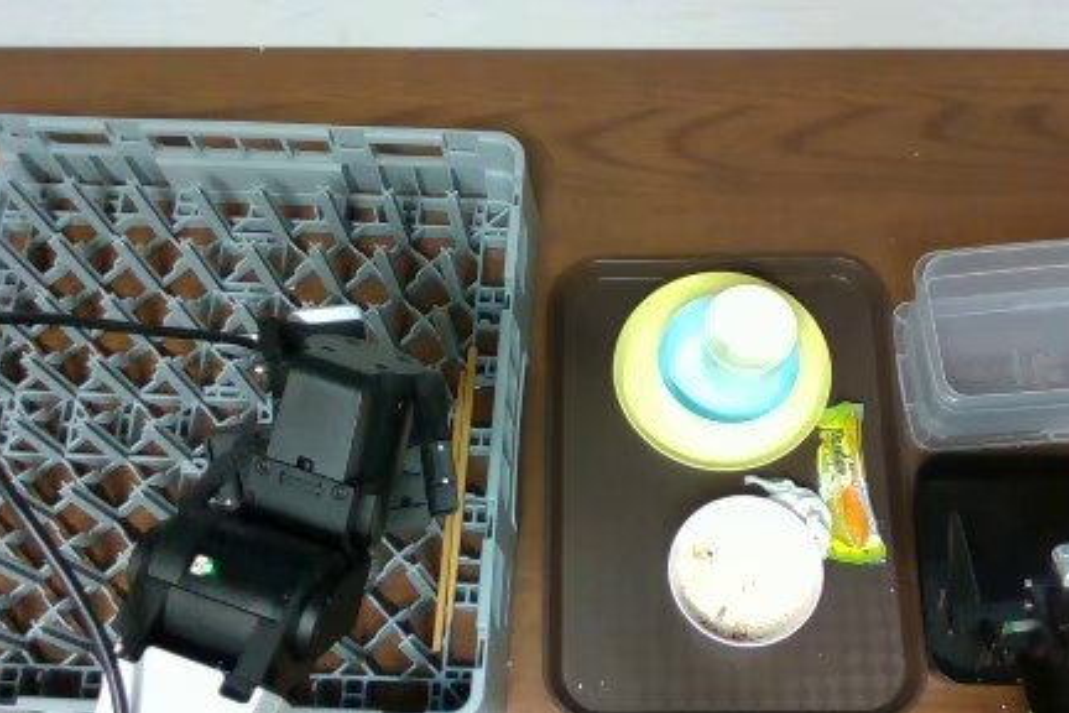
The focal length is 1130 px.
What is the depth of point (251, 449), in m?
0.619
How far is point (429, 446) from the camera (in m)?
0.627
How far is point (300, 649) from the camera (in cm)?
46.4
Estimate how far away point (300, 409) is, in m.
0.491
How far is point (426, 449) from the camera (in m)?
0.627
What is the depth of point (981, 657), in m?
0.725
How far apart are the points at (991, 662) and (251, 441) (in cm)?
48.3
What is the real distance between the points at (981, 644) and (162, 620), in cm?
49.0
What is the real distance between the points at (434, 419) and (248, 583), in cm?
21.2
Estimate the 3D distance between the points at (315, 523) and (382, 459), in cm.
4.3
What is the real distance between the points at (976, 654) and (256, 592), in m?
0.475
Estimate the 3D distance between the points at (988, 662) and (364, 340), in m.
0.457
